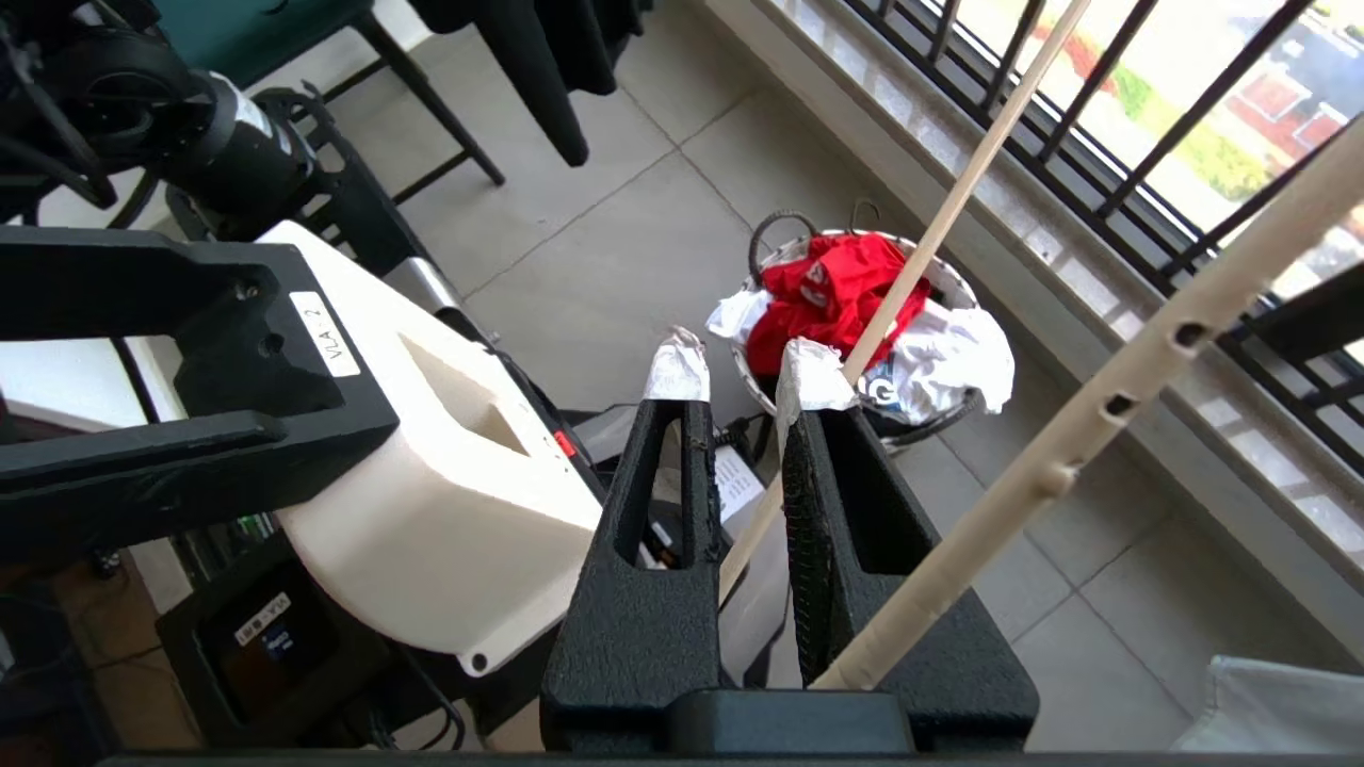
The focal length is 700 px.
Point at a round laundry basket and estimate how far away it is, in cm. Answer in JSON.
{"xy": [916, 433], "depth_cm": 94.9}
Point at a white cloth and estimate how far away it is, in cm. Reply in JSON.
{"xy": [954, 358], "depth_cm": 98.1}
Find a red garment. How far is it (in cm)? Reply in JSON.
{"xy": [831, 286], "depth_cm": 94.4}
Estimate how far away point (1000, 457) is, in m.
1.27
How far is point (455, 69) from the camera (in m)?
1.71
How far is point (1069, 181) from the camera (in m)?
1.06
